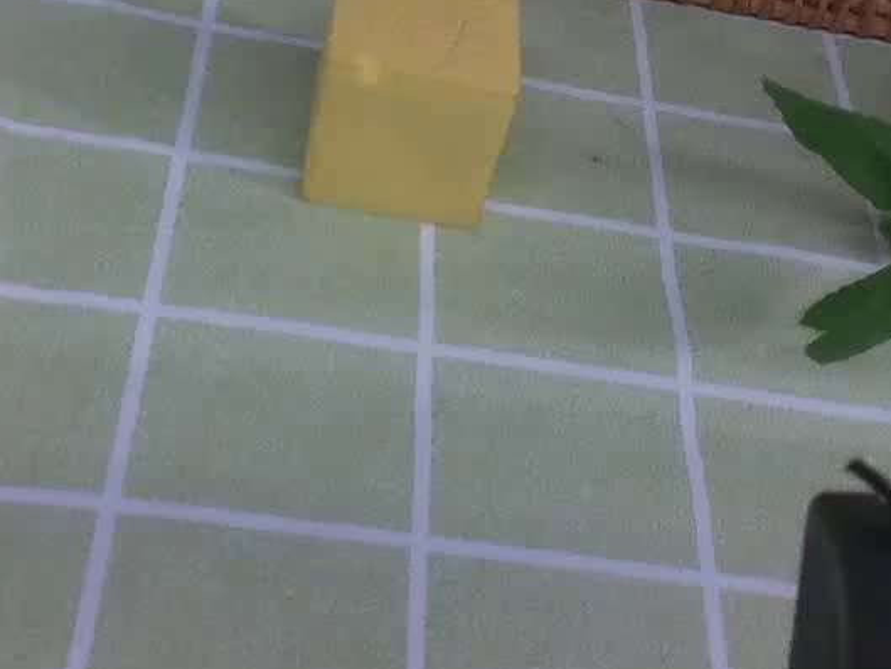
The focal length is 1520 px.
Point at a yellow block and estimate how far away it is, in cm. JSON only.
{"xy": [418, 71], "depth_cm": 26.0}
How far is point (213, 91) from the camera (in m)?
0.303
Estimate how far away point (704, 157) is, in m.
0.329
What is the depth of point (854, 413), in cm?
28.9
